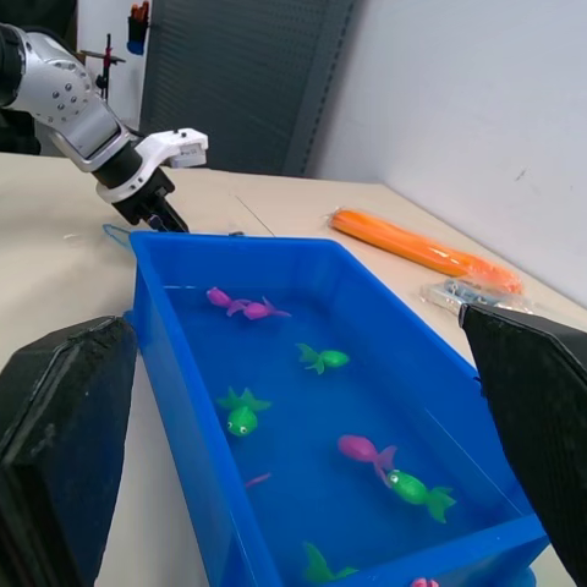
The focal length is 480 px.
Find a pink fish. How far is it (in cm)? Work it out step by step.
Location: (356, 446)
Edge pixels: (349, 435), (394, 468)
Size in pixels = √((394 − 349)² + (468 − 435)²) = 56 px
Real size ≈ 3.6 cm
Depth = focal length × real size ÷ size in pixels = 480 × 3.6 ÷ 56 = 30.9 cm
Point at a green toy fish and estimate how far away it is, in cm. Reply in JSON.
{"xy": [241, 421], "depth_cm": 28.9}
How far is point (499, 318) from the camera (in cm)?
8.7
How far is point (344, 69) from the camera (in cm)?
109.7
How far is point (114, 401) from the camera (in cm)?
8.3
